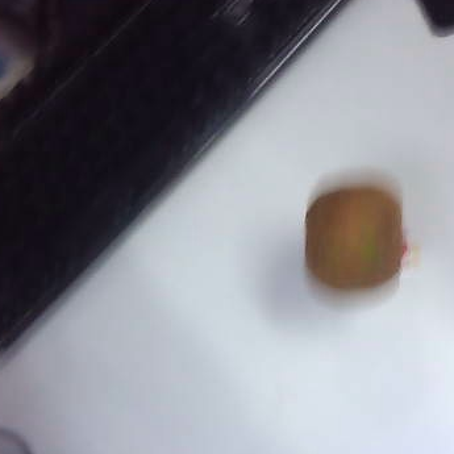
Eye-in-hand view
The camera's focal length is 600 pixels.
Prompt: The brown fuzzy kiwi sits toward which compass direction, west or east, if this photo was taken with the camera level and looking north?
(A) east
(B) west
Response: A

Prompt: If the image is split into two equal columns numbered 0 and 1 from the right, which holds the black keyboard at (8, 220), column 1 or column 0?
(A) column 1
(B) column 0
Response: A

